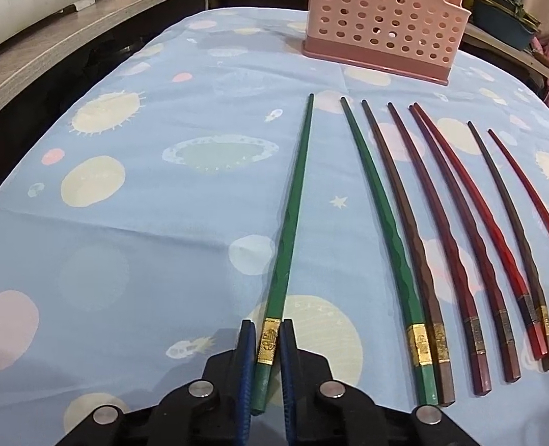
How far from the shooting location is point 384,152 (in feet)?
0.677

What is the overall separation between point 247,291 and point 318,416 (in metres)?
0.077

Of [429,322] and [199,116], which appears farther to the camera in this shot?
[199,116]

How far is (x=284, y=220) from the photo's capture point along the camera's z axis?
16.5 centimetres

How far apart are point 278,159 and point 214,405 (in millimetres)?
155

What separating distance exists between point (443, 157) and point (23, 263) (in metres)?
0.290

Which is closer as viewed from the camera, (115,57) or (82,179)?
(82,179)

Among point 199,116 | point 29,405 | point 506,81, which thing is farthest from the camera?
point 506,81

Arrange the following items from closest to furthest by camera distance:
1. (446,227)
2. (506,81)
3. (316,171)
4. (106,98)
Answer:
(446,227) → (316,171) → (106,98) → (506,81)

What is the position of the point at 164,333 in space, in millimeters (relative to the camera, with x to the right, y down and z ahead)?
(-47, 47, 123)

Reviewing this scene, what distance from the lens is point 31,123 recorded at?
1.625 ft

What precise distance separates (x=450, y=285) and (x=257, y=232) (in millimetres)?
107

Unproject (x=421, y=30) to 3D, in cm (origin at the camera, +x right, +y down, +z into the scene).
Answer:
(16.3, -21.7, 27.3)

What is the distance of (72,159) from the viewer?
0.626 ft

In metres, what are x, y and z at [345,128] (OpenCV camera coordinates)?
(0.053, -0.072, 0.226)

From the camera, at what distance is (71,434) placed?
49 millimetres

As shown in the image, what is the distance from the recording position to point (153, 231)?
156 millimetres

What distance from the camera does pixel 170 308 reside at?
130mm

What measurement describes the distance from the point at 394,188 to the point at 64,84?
2.311 feet

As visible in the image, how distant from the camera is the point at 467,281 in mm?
145

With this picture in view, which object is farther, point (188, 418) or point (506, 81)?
point (506, 81)

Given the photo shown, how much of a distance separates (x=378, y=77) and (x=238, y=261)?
0.861 feet

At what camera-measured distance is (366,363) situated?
120 mm
